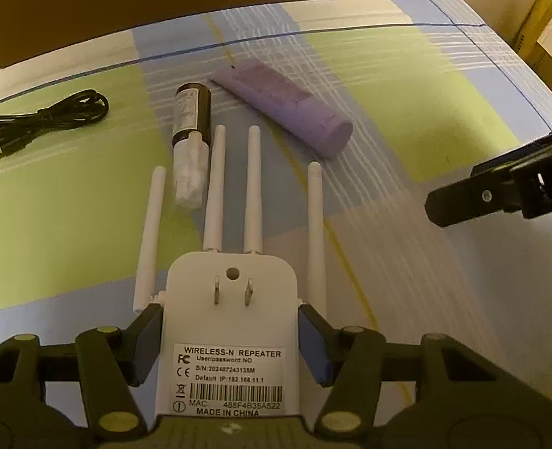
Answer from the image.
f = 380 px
Input: what is the distance from camera to the point at (319, 24) minus the distance to the point at (465, 289)
Output: approx. 10.9 cm
Input: Which is the closer of the two, the point at (409, 352) or the point at (93, 193)?
Output: the point at (409, 352)
Input: I want to know how far the point at (507, 293) is from the camera.
Output: approx. 21.9 cm
Input: Depth estimate for the point at (480, 248), please.
Output: approx. 23.1 cm
